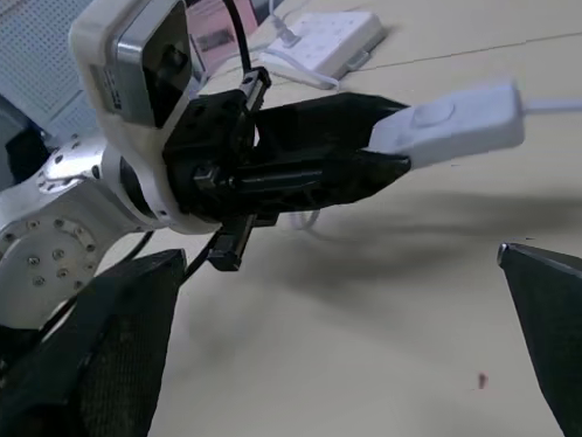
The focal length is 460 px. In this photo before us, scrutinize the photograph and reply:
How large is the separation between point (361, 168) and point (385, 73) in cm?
26.6

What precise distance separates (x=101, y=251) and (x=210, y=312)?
90 millimetres

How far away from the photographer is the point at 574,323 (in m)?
0.07

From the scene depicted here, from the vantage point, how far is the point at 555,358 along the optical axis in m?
0.08

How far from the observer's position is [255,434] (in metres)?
0.22

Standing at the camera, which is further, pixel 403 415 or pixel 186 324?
pixel 186 324

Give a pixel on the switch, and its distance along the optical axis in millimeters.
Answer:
(452, 125), 164 millimeters

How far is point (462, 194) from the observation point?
24.5cm

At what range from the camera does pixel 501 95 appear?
15.9 cm

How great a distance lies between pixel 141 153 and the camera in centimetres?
18.5

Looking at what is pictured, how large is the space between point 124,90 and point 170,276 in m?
0.10

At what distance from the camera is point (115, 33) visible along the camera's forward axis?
0.15 meters

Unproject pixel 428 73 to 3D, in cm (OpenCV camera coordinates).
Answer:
(10.7, -11.3, 35.7)

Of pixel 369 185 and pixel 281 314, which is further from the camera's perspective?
pixel 281 314

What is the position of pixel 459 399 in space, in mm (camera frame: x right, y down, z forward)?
(65, 70, 176)

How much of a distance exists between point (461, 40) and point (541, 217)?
0.21m

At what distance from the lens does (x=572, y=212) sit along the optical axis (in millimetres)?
201

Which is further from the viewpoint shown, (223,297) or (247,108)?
(223,297)
